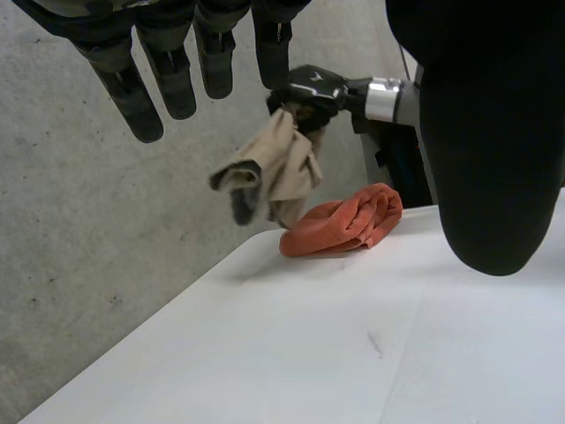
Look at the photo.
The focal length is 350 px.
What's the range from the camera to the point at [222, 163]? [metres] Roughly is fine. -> Somewhere near 0.95m.
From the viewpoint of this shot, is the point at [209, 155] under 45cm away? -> No.
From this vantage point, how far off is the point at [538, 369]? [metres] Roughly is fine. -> 0.30m from the camera.
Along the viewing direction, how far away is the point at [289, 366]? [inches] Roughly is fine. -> I'd estimate 17in.
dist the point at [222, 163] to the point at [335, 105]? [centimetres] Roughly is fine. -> Just about 47cm.
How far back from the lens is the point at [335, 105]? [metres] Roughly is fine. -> The depth is 0.56m.
